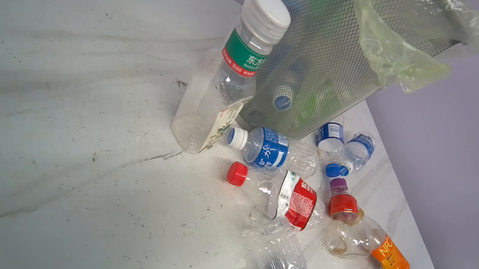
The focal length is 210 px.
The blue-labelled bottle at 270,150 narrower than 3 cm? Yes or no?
No
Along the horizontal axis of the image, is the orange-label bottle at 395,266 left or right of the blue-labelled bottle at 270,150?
Right
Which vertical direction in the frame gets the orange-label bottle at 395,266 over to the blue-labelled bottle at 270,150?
Up
